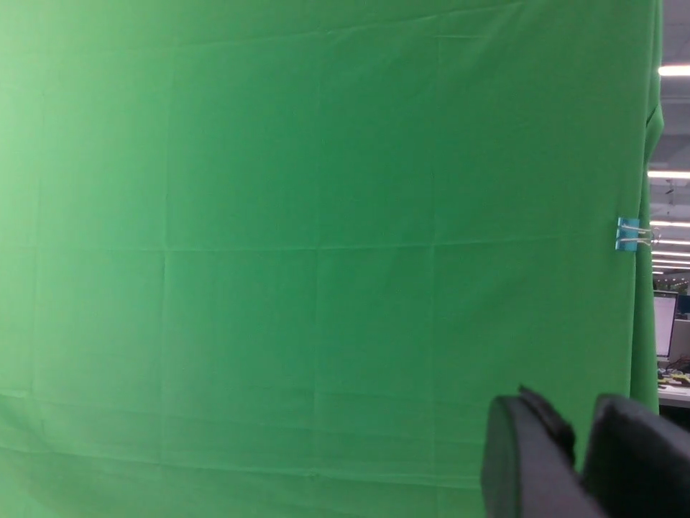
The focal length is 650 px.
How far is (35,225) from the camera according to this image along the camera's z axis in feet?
2.869

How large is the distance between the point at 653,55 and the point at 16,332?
0.843 m

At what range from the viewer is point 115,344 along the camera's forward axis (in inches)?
32.64

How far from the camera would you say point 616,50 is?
673mm

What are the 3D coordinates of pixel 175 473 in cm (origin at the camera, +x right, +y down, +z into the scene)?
(-20.9, 26.5, 79.8)

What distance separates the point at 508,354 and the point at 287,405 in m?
0.257

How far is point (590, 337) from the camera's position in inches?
26.16

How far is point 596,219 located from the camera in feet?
2.194

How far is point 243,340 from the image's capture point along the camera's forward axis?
0.775 m

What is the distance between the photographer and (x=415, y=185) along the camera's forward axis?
2.371 ft

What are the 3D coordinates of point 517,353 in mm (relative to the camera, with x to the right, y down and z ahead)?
(179, 98, 684)

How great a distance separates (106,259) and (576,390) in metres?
0.584

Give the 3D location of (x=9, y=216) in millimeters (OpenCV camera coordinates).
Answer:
(-462, -59, 889)

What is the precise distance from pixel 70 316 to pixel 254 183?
0.313 meters

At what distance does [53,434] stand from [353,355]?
1.425 ft

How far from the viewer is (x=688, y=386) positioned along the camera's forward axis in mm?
2682

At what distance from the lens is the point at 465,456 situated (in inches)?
27.36

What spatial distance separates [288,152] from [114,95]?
26.0 cm
